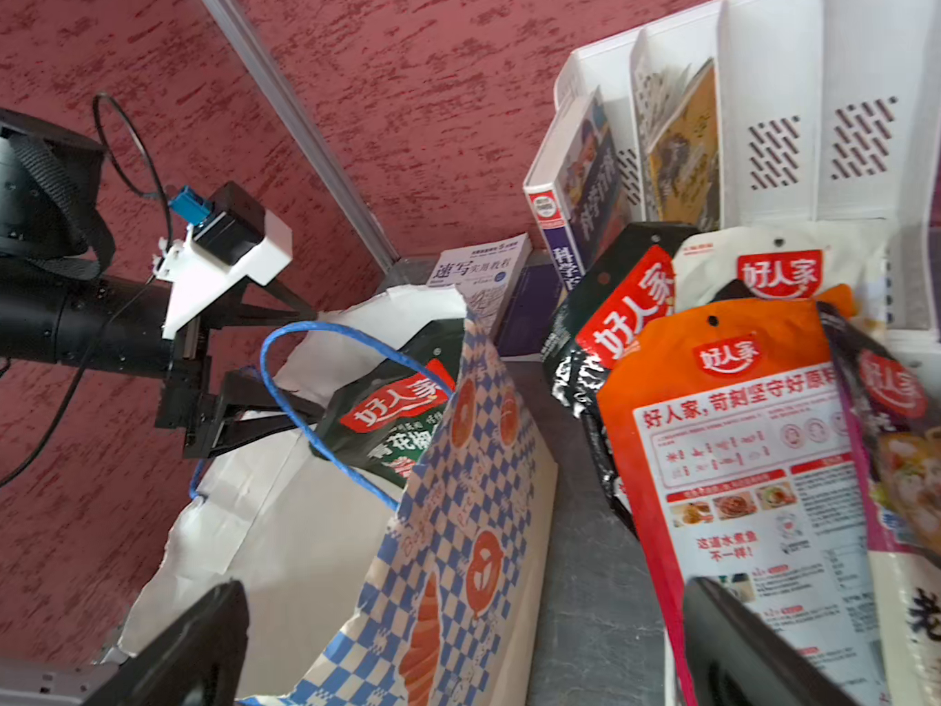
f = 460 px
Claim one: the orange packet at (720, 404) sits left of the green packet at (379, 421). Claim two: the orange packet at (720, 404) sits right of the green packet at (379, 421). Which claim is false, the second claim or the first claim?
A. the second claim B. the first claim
B. the first claim
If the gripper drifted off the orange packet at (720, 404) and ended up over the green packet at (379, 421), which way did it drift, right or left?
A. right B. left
B. left
